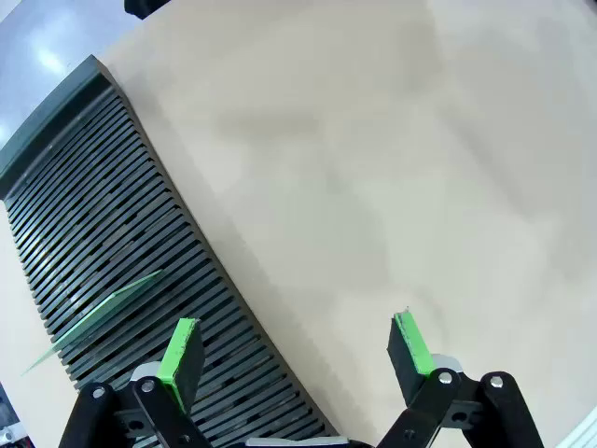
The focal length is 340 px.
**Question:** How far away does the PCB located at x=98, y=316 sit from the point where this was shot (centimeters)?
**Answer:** 23.1 centimetres

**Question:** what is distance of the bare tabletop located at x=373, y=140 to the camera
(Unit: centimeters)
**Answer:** 25.4 centimetres

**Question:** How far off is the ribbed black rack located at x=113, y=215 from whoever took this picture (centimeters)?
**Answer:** 24.5 centimetres

